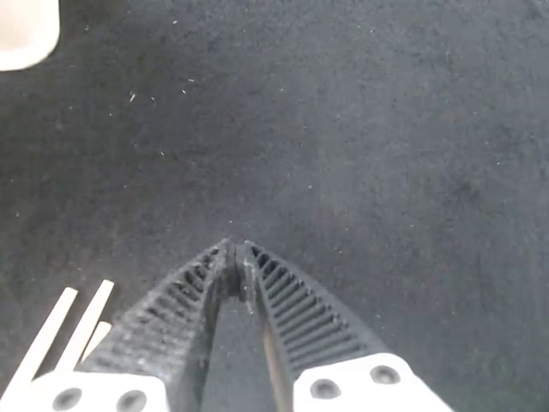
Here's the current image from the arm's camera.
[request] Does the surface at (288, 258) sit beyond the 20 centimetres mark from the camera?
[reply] No.
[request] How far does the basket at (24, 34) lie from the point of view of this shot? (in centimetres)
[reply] 16.5 centimetres.
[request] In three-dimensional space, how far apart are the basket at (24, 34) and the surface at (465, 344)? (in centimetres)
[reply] 21.8 centimetres.
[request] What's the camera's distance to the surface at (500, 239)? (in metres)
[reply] 0.157 metres.
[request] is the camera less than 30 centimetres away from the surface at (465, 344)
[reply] Yes.
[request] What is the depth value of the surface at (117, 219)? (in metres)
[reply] 0.154 metres.
